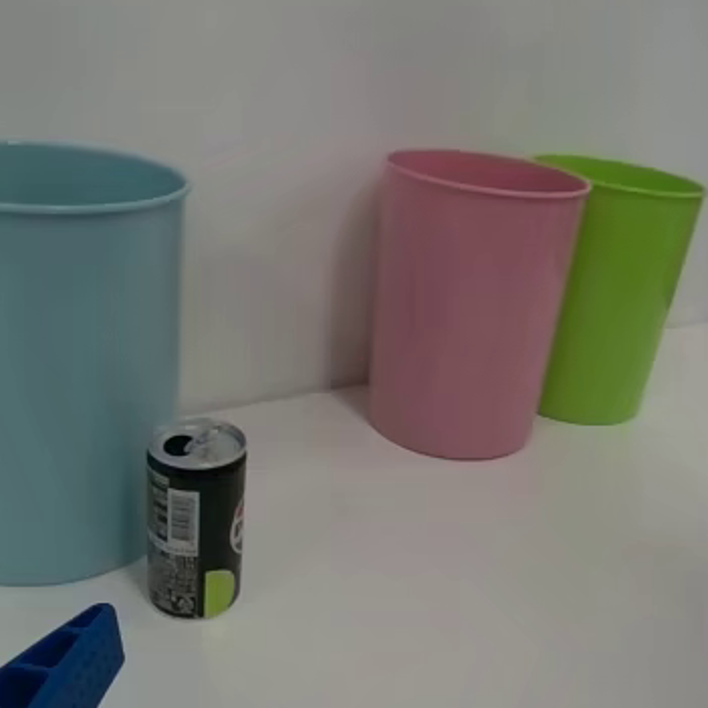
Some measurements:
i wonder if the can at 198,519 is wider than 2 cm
Yes

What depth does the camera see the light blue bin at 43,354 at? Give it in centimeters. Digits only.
39.4

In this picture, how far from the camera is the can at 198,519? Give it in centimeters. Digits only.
41.5

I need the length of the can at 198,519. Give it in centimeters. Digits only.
11.1

